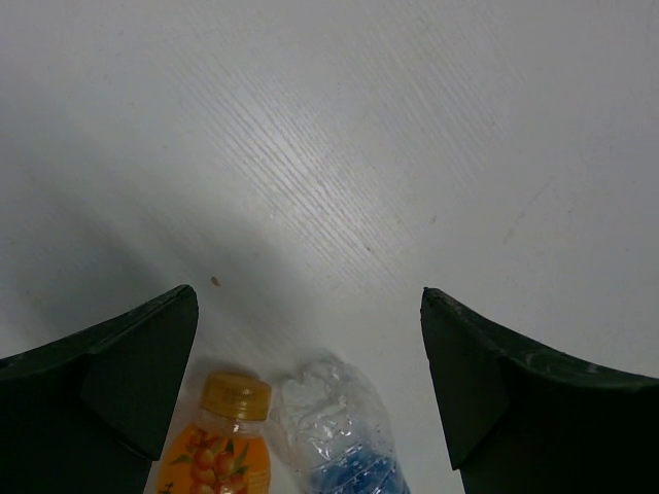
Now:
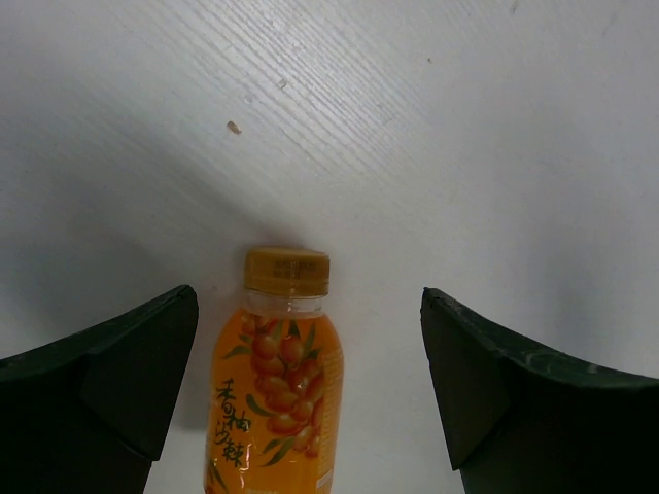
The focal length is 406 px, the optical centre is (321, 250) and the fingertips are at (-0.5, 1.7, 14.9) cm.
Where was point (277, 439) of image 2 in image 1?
out of view
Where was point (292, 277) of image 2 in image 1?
[237, 403]
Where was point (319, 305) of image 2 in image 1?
[257, 428]
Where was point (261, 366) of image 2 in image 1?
[197, 475]
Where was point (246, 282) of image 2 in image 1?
[201, 402]
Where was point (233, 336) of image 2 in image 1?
[181, 445]
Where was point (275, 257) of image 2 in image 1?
[227, 385]
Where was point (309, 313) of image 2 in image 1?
[247, 434]
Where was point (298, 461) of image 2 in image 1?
out of view
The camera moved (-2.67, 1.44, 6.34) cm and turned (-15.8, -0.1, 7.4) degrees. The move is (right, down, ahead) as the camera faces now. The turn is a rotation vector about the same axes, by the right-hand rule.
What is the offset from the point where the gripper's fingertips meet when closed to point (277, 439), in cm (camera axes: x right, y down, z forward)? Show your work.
Same point in image 1: out of view, so can't triangulate
Estimated depth ~ 16.6 cm
Right of the camera = (x - centre x) * depth / focal length = (277 - 321) * 16.6 / 406 = -1.8 cm
Down from the camera = (y - centre y) * depth / focal length = (439 - 250) * 16.6 / 406 = 7.7 cm
Offset = (right, down, depth) - fingertips = (-1.8, 7.7, 16.6) - (-0.5, 1.7, 14.9) = (-1.3, 6.0, 1.7) cm
Between the fingers? no
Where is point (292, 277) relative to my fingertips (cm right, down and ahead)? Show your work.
Same point in image 1: (237, 403)
Lens distortion: small
Without the rotation = (237, 403) rotated by (15.8, 0.1, -7.4) degrees = (255, 293)
Shift in x = 255 - 292 = -37 px
Pixels from centre = 255 - 321 = -66 px
Depth = (focal length * move right - pixels from centre * move ahead) / shift = (406 * (-2.67) - (-66) * 6.34) / (-37) = (-1084.02 - (-418.44)) / (-37) = -665.58 / (-37) = 18.0 cm
Right of the camera = (x - centre x) * depth / focal length = (292 - 321) * 18.0 / 406 = -1.3 cm
Down from the camera = (y - centre y) * depth / focal length = (277 - 250) * 18.0 / 406 = 1.2 cm
Offset = (right, down, depth) - fingertips = (-1.3, 1.2, 18.0) - (-0.5, 1.7, 14.9) = (-0.8, -0.5, 3.1) cm
Between the fingers? no
